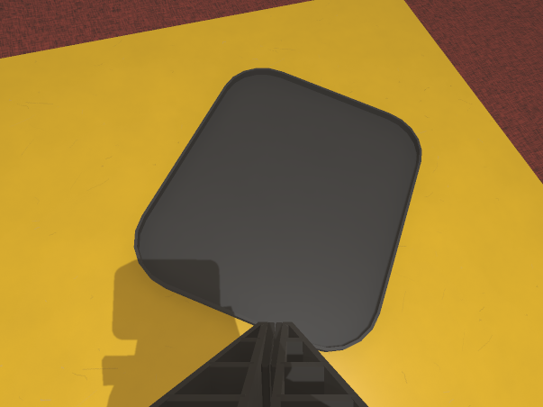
Input: Which side would I find the spot at pixel (321, 199) on relative to my fingers, left or right?
[A] right
[B] left
Output: A
Input: From fingertips to the tray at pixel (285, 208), what's the distance?
[A] 11 inches
[B] 80 inches
[C] 21 inches
[D] 41 inches
Output: A
Input: Estimate how much forward motion is left before the fingertips draw level with the spot at pixel (367, 328).
[A] 4 inches
[B] 26 inches
[C] 15 inches
[D] 8 inches
Output: D
Input: how far left-right is the spot at pixel (367, 328) relative to the hand
[A] left: 3 inches
[B] right: 3 inches
Output: B
